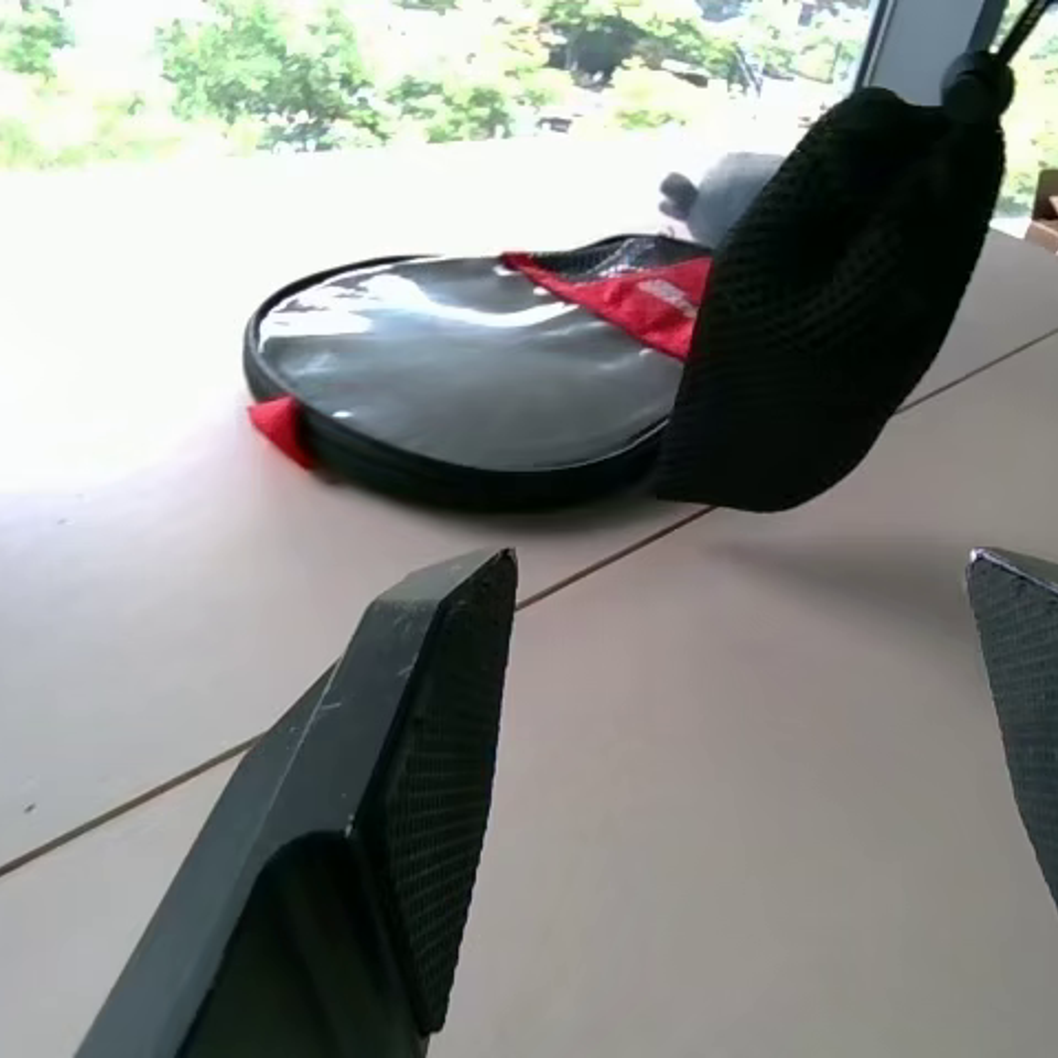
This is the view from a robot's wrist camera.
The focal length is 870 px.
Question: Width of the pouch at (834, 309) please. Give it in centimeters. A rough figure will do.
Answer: 6 cm.

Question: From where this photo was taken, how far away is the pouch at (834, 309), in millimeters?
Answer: 215 mm.

